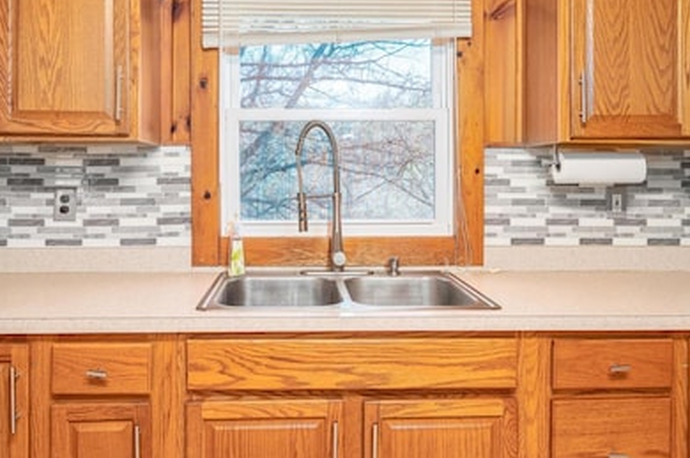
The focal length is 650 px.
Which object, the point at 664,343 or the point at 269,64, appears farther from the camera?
the point at 269,64

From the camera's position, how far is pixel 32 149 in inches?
83.5

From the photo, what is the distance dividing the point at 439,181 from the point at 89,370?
1.27 meters

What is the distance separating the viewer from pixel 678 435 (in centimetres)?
171

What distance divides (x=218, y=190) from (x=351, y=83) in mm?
583

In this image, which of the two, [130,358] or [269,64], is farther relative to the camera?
[269,64]

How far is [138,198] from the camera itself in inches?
85.2

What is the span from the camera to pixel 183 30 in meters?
2.12

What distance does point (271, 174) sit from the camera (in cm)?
224

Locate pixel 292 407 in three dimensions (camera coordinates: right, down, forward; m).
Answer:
(-0.13, 0.43, 1.64)

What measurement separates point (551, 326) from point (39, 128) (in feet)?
4.87

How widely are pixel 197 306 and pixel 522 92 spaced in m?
1.29

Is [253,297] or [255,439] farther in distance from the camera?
[253,297]

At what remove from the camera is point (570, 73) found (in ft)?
6.33

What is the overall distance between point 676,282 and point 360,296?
3.24 ft

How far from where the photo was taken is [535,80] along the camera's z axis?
210cm

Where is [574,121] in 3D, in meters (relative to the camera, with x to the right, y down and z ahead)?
(0.68, -0.32, 1.94)

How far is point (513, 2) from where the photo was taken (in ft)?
7.21

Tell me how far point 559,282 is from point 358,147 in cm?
79

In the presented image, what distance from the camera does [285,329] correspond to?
162 centimetres

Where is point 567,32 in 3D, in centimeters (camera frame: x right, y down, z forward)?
(66, -58, 192)
